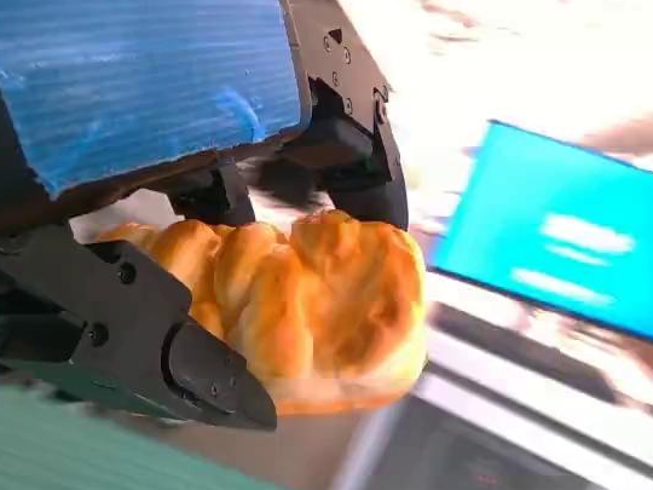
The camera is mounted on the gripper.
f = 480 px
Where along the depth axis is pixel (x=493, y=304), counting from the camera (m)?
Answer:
Looks like 1.115 metres.
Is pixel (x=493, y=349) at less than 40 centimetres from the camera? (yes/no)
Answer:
no
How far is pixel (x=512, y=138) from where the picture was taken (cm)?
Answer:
Around 95.2 centimetres.
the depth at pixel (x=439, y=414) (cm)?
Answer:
Estimated at 105.5 centimetres.
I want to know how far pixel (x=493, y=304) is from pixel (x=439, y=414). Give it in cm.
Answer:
About 28.4 centimetres, straight-line.
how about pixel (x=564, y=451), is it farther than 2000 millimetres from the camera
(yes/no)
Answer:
no
